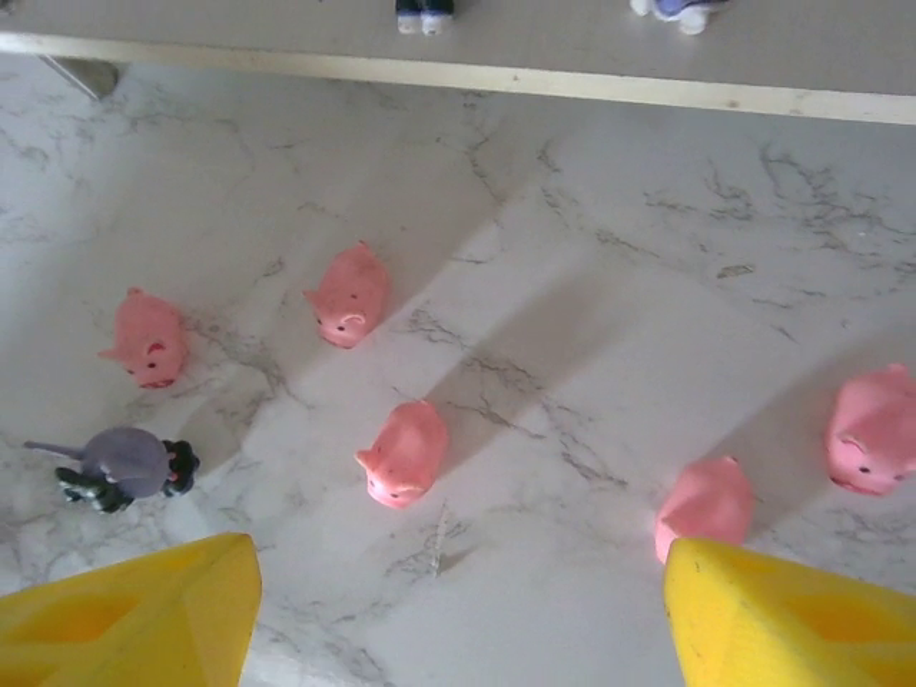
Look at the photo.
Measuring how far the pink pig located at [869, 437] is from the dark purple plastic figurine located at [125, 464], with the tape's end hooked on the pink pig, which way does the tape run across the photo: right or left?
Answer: Left.
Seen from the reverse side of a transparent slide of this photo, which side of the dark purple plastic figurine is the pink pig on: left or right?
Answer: Left.
